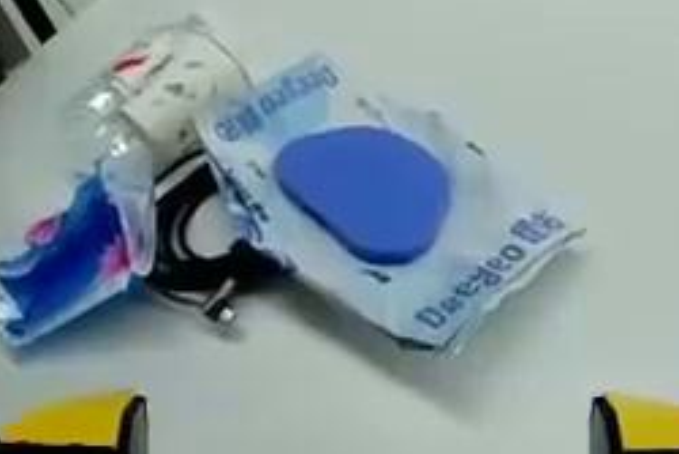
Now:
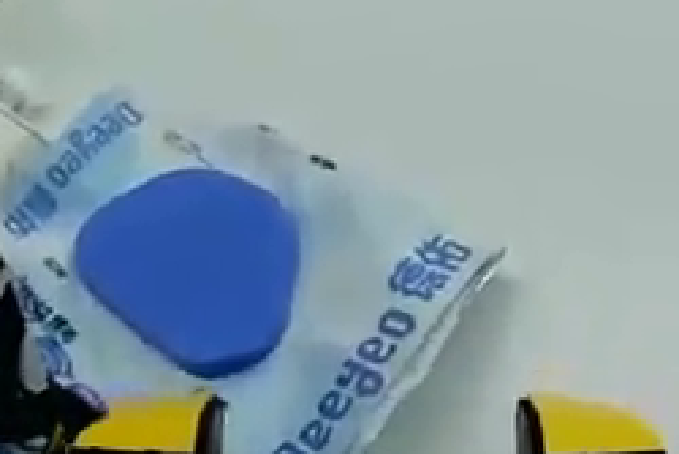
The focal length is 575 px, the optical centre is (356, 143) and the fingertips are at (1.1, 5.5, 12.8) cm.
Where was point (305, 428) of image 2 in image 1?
[443, 300]
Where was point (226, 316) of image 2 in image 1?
[391, 226]
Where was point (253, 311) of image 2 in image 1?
[412, 227]
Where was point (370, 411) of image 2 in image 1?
[491, 294]
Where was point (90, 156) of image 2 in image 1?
[295, 98]
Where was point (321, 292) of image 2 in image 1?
[463, 225]
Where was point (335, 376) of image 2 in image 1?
[468, 274]
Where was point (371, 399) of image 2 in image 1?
[492, 288]
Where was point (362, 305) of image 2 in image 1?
[491, 238]
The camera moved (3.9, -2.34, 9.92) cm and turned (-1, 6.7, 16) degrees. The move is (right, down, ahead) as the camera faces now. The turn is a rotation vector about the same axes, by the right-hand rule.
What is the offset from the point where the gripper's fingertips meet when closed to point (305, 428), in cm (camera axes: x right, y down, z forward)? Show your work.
Match in image 1: (443, 300)
Lens distortion: too large to triangulate
Depth by eye ≈ 14.1 cm
Right of the camera ≈ -1.4 cm
Down from the camera ≈ 7.7 cm
Offset = (right, down, depth) - fingertips = (-1.4, 7.7, 14.1) - (1.1, 5.5, 12.8) = (-2.5, 2.2, 1.3) cm
Between the fingers? no
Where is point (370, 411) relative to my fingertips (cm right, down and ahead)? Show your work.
Match in image 1: (491, 294)
Lens distortion: too large to triangulate
Depth by eye ≈ 13.4 cm
Right of the camera ≈ 0.4 cm
Down from the camera ≈ 6.8 cm
Offset = (right, down, depth) - fingertips = (0.4, 6.8, 13.4) - (1.1, 5.5, 12.8) = (-0.7, 1.3, 0.6) cm
Between the fingers? maybe
